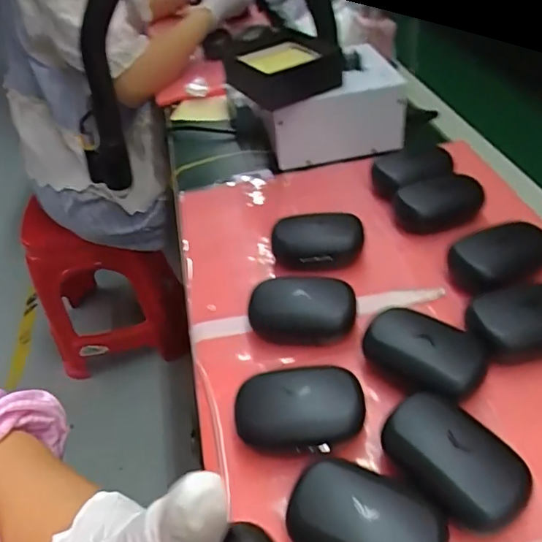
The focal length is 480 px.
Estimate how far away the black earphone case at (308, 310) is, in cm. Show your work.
Opposite edges: (248, 310), (356, 310)
Real span ≈ 8.8 cm
Span in pixels = 356 - 248 = 108 px
Distance = focal length * real span / span in pixels = 480 * 8.8 / 108 = 39.1 cm
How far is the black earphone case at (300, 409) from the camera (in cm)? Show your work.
Opposite edges: (234, 417), (364, 402)
Real span ≈ 8.8 cm
Span in pixels = sqrt((364 - 234)^2 + (417 - 402)^2) = 131 px
Distance = focal length * real span / span in pixels = 480 * 8.8 / 131 = 32.2 cm
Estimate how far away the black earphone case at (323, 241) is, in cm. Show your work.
Opposite edges: (271, 244), (364, 239)
Real span ≈ 8.7 cm
Span in pixels = sqrt((364 - 271)^2 + (244 - 239)^2) = 93 px
Distance = focal length * real span / span in pixels = 480 * 8.7 / 93 = 44.9 cm
